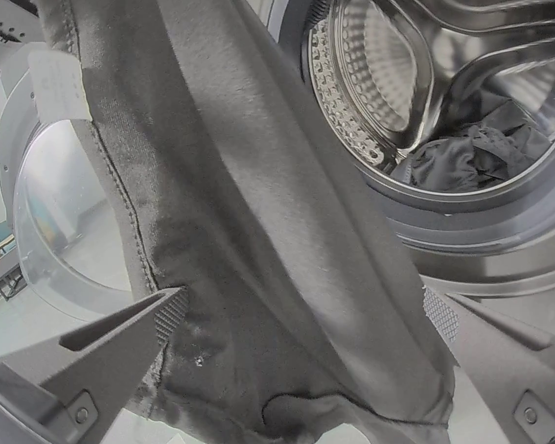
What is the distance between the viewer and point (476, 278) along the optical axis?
0.23 m

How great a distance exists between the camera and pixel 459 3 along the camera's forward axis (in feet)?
0.78

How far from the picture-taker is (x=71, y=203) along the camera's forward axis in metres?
0.32

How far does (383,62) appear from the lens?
413 millimetres

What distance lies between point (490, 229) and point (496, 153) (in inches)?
7.17

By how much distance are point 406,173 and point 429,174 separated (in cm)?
8.4

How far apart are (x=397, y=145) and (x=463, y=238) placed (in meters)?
0.36

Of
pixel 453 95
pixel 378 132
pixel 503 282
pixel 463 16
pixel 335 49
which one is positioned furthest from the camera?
pixel 378 132

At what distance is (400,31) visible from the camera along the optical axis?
0.34m

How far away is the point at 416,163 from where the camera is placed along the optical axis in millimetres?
379

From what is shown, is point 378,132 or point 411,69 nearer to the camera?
point 411,69

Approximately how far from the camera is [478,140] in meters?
0.30

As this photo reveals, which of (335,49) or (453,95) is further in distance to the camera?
(335,49)

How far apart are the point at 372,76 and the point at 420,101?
118mm

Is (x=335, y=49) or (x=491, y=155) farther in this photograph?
(x=335, y=49)

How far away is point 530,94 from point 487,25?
144 millimetres

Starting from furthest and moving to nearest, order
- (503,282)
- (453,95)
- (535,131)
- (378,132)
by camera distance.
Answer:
(378,132) > (453,95) > (535,131) > (503,282)

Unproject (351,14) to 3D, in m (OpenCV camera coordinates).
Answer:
(0.147, -0.415, 0.390)

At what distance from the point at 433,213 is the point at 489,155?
146mm

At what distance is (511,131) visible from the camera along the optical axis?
1.009 ft

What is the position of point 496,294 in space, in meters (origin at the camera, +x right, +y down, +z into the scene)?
(0.234, 0.094, 0.224)

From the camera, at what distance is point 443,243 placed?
0.24 m

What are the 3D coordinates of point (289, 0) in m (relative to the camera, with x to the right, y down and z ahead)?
(0.007, -0.199, 0.175)
